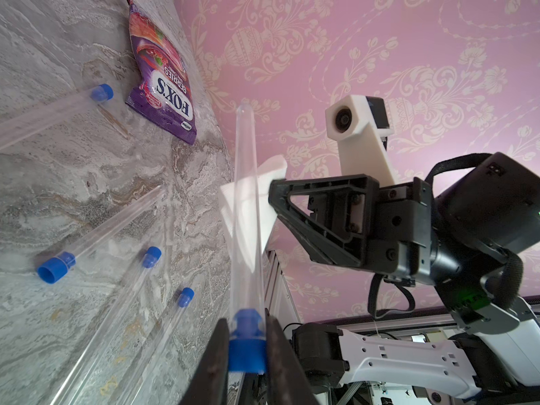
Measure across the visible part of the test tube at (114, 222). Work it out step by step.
Real span ≈ 15.7 cm
Opposite edges: (41, 278), (163, 186)
Apparent span = sqrt((163 - 41)^2 + (278 - 186)^2) = 153 px
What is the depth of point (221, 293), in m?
0.38
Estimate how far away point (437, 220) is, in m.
0.20
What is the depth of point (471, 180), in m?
0.18
